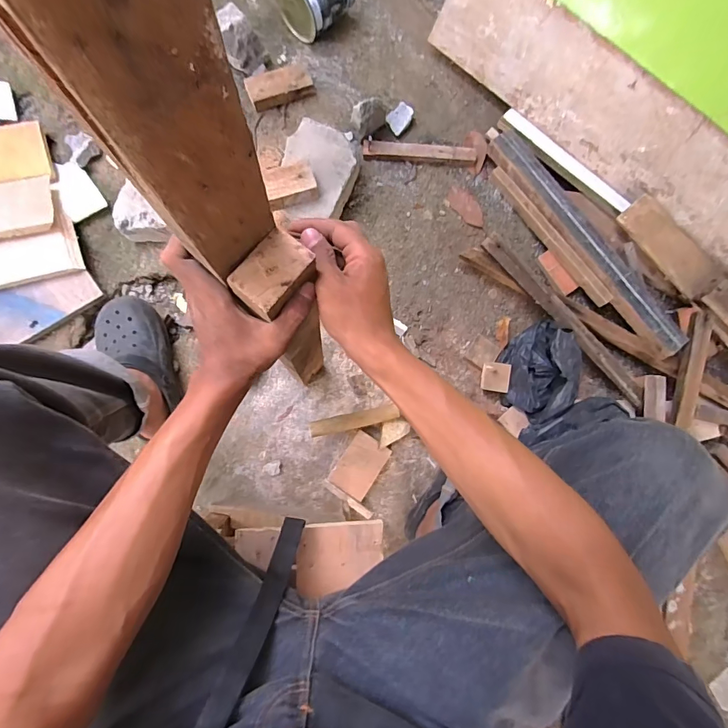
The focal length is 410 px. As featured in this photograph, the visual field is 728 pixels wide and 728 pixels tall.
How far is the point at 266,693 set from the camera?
0.346 meters

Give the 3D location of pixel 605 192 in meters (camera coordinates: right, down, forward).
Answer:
(0.503, -0.353, 0.845)

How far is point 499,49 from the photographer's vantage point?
84.2 cm

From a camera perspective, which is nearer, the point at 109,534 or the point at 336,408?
the point at 109,534

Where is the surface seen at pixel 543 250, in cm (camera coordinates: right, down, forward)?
(38.5, -23.9, 86.8)

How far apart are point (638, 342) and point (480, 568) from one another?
0.647 meters

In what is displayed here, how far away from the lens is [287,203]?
76.6cm

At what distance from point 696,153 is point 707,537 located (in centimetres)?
77.2

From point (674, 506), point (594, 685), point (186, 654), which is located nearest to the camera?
point (594, 685)

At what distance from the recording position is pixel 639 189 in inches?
32.68

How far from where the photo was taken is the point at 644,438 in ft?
1.157

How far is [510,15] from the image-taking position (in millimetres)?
800

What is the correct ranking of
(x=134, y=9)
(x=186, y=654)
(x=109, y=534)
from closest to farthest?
1. (x=134, y=9)
2. (x=109, y=534)
3. (x=186, y=654)

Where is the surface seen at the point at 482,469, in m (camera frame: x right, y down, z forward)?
(0.092, 0.082, 0.313)

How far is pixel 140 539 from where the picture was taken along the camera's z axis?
29.8cm

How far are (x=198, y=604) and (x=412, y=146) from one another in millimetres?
865

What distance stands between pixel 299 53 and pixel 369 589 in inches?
40.27

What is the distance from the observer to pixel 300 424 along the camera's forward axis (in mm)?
794

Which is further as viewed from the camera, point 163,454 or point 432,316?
point 432,316

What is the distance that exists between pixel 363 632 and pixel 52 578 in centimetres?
26.1

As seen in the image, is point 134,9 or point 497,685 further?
point 497,685

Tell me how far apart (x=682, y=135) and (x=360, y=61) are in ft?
2.168

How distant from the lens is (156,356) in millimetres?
721
